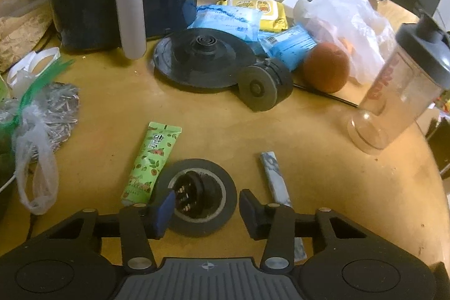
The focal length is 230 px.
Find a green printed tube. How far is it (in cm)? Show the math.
Position in the image: (151, 168)
Opposite edges: (134, 159), (161, 170)
Apparent size = √((161 - 134)² + (170 - 159)²) = 29 px
Actual size ≈ 2.6 cm
Distance = focal length · actual size / apparent size = 230 · 2.6 / 29 = 20.6 cm
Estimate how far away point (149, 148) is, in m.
0.208
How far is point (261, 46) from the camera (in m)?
0.304
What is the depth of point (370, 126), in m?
0.227
